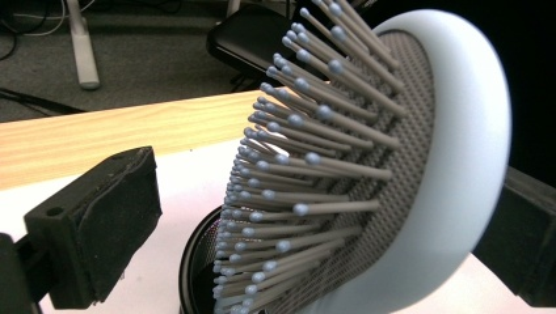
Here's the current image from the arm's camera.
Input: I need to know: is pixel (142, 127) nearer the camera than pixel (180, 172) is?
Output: no
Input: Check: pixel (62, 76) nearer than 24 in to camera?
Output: no
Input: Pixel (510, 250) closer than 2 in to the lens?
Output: no
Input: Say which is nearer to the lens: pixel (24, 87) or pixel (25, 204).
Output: Closer: pixel (25, 204)
